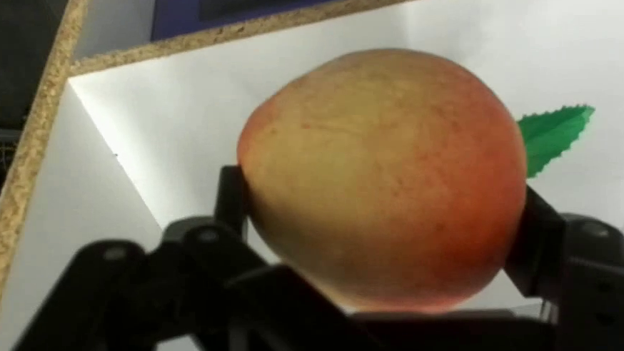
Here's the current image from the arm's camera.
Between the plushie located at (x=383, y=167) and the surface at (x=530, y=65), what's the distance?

0.121m

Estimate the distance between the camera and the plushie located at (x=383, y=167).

0.129m

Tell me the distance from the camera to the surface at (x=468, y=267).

0.132m

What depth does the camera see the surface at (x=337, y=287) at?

0.138m

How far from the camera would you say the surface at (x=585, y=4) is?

0.201m

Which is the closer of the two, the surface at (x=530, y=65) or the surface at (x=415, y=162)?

The surface at (x=415, y=162)

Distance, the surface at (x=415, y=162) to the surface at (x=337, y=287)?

0.039m

